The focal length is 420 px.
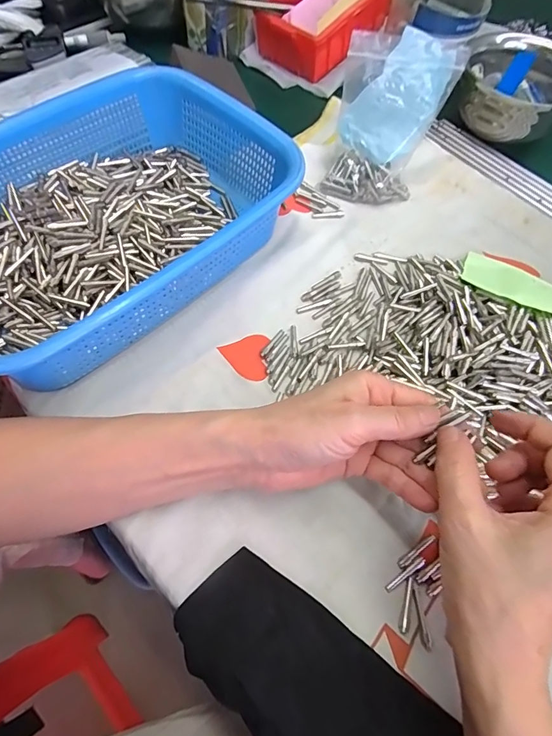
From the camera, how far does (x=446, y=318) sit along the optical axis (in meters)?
0.33

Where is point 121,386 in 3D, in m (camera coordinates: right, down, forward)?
(-0.111, 0.014, 0.300)

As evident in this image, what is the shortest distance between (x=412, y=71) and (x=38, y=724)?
0.72 m

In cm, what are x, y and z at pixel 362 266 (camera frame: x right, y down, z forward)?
(7.5, -8.7, 37.1)

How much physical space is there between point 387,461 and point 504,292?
18.1cm

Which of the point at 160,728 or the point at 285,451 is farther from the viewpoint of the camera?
the point at 160,728

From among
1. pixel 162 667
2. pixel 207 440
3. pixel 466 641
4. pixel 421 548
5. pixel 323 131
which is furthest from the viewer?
pixel 162 667

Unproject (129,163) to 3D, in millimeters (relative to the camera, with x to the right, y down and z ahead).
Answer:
(-134, -186, 383)

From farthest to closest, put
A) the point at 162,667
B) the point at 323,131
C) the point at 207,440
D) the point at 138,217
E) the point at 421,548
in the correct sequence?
the point at 162,667, the point at 323,131, the point at 138,217, the point at 421,548, the point at 207,440

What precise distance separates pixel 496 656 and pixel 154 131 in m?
0.47

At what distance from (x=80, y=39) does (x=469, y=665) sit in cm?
67.4

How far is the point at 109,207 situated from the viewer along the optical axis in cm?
34.9

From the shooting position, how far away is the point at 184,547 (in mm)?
254

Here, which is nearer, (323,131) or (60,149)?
(60,149)

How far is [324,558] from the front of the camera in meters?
0.26

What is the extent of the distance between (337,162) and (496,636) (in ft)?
1.26

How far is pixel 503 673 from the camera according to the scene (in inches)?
6.85

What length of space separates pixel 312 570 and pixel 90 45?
606 mm

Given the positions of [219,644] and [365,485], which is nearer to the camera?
[219,644]

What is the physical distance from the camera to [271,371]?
31.5cm

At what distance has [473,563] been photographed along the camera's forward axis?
187 millimetres

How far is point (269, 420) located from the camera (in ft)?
0.73

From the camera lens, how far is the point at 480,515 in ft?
0.64
